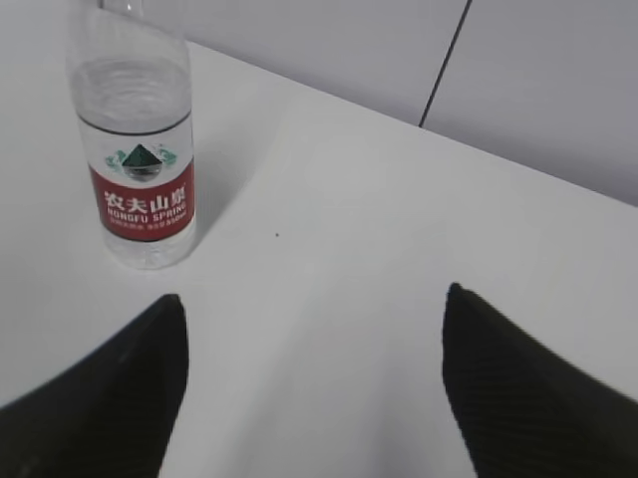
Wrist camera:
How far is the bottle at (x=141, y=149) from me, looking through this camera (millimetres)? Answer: 263
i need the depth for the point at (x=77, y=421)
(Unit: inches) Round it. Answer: 3
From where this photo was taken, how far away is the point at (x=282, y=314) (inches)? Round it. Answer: 13
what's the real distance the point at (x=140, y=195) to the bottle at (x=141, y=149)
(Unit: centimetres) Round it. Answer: 3
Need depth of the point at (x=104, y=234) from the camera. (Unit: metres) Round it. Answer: 0.33
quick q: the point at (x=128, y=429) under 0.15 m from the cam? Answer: yes
